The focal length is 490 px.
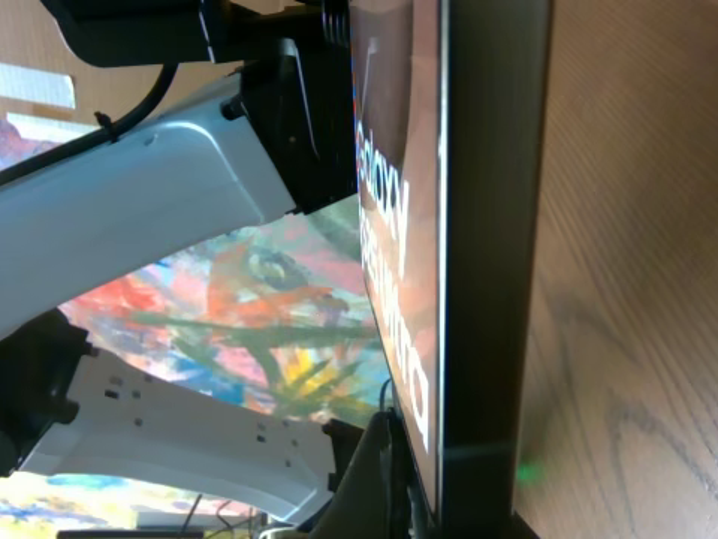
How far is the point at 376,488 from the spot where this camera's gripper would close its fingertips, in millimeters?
29

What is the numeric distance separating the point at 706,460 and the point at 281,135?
10.73 inches

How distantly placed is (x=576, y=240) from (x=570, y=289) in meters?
0.038

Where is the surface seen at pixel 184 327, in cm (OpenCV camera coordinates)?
(-38.4, 12.8, 111.3)

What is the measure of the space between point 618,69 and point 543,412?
26.7 cm

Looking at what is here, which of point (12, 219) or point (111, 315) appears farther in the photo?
point (111, 315)

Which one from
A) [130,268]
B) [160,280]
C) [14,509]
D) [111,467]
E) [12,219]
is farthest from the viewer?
[14,509]

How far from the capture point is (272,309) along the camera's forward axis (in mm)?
1106

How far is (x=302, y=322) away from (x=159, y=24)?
0.993 m

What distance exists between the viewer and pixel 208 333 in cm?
113.8

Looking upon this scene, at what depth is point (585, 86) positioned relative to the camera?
1.215ft

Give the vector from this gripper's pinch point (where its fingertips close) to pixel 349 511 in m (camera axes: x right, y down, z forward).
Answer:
(-0.009, -0.004, -0.033)

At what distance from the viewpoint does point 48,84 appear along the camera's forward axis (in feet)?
2.438

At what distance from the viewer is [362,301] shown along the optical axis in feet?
3.667

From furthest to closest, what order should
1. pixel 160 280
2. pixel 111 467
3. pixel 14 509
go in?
1. pixel 14 509
2. pixel 160 280
3. pixel 111 467

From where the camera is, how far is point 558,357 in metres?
0.368

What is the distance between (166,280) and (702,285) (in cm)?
94.8

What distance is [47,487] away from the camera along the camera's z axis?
1590mm

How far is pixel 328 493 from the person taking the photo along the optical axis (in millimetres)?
376

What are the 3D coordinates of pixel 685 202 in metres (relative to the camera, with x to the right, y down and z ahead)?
(0.196, -0.040, 0.274)

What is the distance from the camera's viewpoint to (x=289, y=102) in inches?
7.61

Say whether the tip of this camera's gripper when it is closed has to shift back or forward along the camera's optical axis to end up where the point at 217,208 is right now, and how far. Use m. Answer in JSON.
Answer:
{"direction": "forward", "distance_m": 0.121}

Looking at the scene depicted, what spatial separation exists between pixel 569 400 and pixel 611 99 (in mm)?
226

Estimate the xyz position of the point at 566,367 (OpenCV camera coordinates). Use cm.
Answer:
(15.8, 7.5, 35.7)

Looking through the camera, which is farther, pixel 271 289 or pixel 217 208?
pixel 271 289

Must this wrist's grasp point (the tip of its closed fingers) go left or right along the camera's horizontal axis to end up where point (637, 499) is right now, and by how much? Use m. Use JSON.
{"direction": "right", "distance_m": 0.164}

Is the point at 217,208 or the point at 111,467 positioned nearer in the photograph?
the point at 217,208
